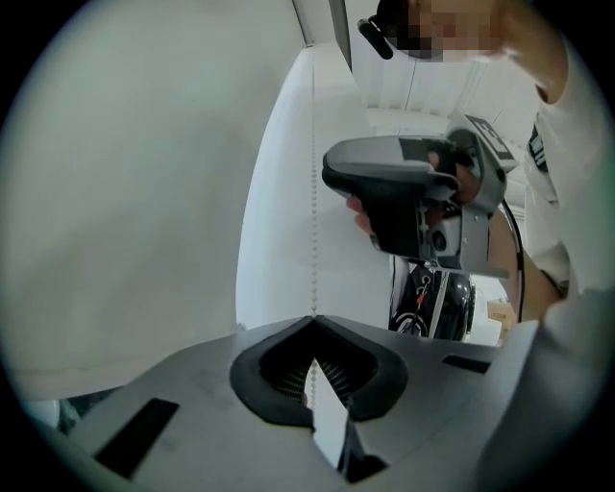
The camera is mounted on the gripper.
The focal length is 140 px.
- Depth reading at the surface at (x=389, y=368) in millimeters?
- about 41 mm
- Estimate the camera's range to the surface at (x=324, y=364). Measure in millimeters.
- about 86 mm
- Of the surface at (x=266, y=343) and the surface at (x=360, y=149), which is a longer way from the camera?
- the surface at (x=360, y=149)
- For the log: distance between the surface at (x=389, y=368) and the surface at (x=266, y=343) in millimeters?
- about 56 mm
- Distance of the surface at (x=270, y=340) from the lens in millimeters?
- about 65 mm
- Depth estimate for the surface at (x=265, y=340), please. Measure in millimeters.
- about 65 mm
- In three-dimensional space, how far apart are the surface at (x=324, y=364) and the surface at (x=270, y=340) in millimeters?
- about 52 mm
